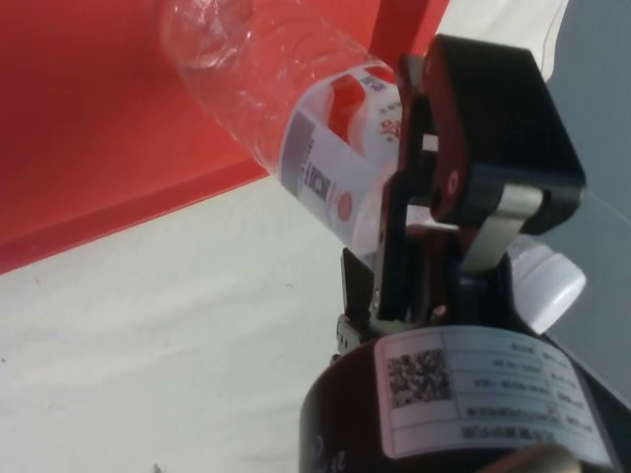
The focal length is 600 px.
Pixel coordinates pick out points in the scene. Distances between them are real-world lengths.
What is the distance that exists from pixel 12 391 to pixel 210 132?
9.01 inches

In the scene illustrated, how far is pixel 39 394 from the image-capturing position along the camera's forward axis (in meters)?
0.439

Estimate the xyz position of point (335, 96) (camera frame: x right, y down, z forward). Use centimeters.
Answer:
(0.7, -5.8, 22.9)

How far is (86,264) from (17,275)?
0.137ft

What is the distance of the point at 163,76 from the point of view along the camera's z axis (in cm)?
32.0

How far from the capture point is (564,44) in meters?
1.103

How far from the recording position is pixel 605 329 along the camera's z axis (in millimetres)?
1324

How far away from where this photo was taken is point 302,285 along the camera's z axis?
1.941 ft

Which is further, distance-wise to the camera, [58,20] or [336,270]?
[336,270]

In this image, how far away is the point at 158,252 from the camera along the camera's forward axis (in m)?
0.418

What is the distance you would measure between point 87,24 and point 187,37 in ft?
0.146

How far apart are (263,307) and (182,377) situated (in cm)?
9.8

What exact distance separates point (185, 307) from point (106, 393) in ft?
0.319

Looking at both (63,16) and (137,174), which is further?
(137,174)

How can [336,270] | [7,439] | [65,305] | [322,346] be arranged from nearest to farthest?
1. [65,305]
2. [7,439]
3. [336,270]
4. [322,346]

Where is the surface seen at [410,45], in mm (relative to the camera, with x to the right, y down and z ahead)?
(62, -134, 402)

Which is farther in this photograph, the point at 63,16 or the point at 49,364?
the point at 49,364

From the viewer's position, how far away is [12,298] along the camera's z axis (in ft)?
1.180

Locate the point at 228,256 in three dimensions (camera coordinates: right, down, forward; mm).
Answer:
(-71, 8, 476)

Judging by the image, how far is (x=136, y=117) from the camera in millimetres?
328

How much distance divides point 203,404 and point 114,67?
41.5 cm

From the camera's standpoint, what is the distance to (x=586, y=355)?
138.9 centimetres

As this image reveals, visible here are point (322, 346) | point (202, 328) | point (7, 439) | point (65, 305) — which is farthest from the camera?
point (322, 346)
